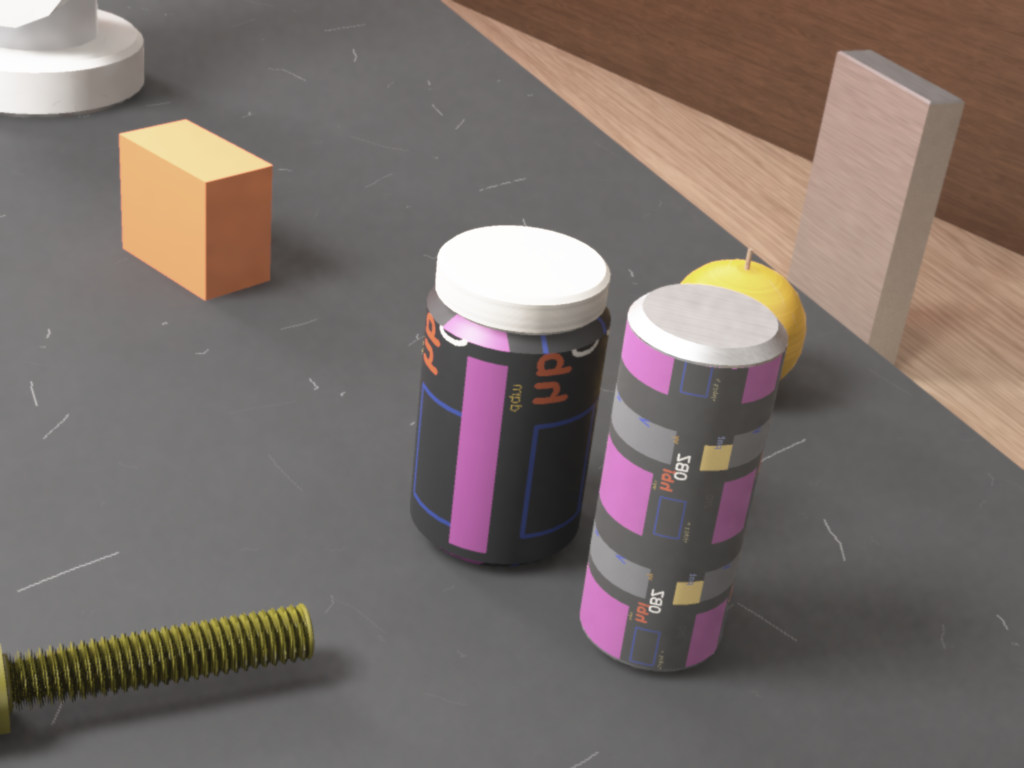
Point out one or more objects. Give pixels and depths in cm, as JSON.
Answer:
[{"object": "jar", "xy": [508, 394], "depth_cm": 52.8}, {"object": "block", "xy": [196, 208], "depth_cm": 71.8}]

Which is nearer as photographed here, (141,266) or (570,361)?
(570,361)

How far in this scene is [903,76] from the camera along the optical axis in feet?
8.38

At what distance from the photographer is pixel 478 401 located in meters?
0.53

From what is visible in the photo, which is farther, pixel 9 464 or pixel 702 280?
pixel 702 280

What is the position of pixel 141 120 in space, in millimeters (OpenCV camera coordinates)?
(-237, -169, 939)

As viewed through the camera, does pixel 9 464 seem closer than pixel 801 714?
No

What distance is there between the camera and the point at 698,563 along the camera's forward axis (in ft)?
1.65

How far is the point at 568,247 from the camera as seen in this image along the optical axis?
0.55 meters

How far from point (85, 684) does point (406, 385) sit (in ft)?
0.83

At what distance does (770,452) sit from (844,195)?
2106mm

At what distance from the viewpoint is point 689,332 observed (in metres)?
0.47

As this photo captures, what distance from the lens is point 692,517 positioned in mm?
491

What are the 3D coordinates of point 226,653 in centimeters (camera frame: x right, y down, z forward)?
(-9.4, 8.9, 48.6)

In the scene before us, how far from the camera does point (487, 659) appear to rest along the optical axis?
52.6 centimetres

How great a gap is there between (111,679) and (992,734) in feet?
1.00

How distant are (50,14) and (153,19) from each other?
206mm

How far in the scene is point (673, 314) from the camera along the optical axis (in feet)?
1.57
